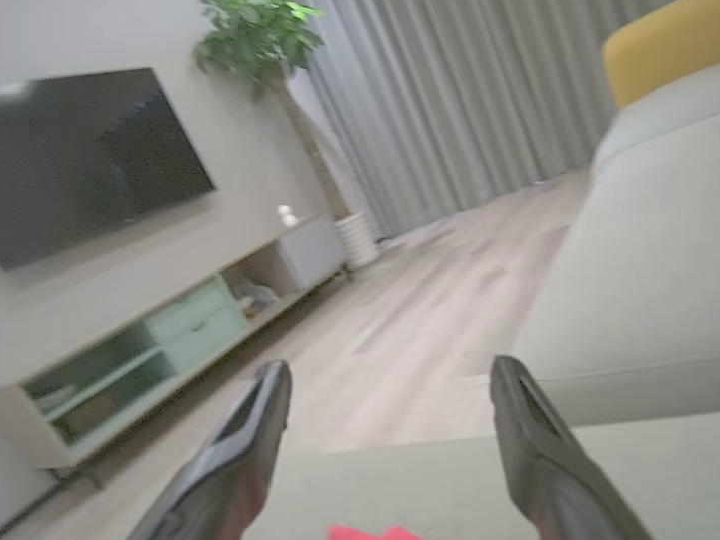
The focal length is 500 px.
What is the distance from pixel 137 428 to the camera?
2347 millimetres

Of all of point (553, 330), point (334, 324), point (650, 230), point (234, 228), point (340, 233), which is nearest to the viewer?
point (553, 330)

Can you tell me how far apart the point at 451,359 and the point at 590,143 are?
2367mm

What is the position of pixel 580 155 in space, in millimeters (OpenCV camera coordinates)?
(1426, -736, 3245)

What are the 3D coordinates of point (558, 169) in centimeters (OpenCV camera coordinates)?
(132.4, -66.5, 334.7)

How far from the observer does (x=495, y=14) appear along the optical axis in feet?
10.564

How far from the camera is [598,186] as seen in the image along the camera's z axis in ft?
3.568

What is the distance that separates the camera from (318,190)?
371.1 cm

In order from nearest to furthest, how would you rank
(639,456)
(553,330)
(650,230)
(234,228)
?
(639,456), (553,330), (650,230), (234,228)

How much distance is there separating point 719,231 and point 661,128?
108.0 cm

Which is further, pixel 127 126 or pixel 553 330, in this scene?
pixel 127 126

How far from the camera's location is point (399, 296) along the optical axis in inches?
93.46

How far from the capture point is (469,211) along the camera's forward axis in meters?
3.629

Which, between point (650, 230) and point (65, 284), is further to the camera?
point (65, 284)

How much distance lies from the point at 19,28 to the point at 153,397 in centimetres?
179.2

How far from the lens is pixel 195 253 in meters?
2.763

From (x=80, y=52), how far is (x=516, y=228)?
2.325 metres

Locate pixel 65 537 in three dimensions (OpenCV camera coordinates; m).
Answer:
(-0.963, 0.870, 1.544)

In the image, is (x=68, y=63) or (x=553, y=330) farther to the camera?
(x=68, y=63)

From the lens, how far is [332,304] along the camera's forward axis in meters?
2.886

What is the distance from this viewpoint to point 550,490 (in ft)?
0.231

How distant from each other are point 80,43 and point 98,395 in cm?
176.6

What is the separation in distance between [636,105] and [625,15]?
47.18 inches
